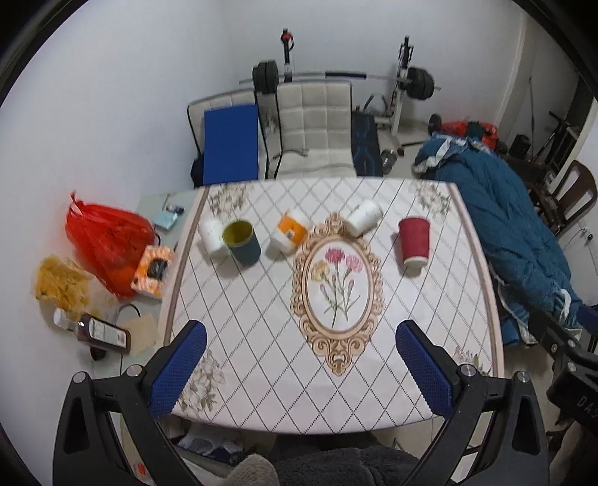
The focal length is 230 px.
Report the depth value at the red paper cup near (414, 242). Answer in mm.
484
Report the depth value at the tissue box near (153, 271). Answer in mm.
507
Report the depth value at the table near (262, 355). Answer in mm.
448
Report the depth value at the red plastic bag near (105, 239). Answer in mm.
442
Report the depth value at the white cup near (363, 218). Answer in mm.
535
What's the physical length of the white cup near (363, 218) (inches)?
4
